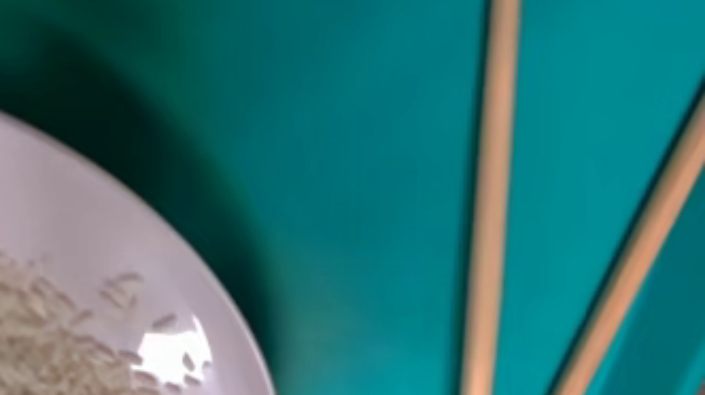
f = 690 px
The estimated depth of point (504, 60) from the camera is 5.9 in.
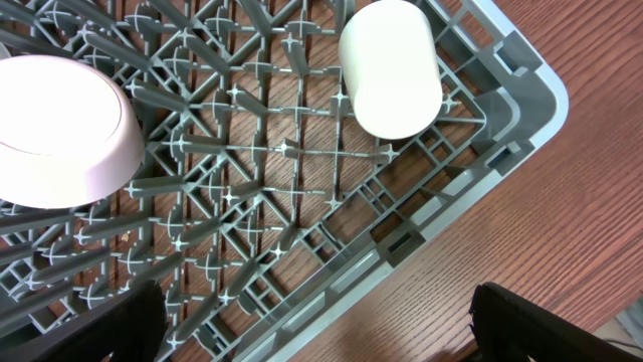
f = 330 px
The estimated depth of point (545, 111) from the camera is 8.7 in.
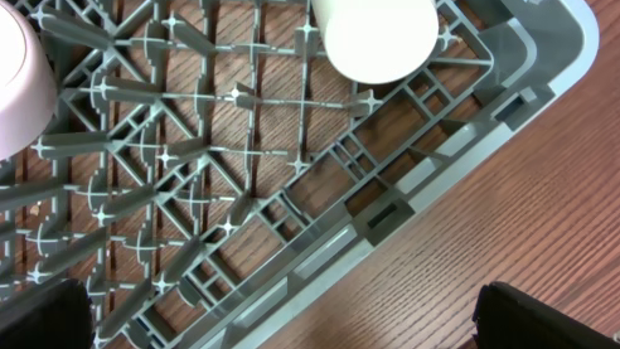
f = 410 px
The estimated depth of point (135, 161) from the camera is 12.3 in.
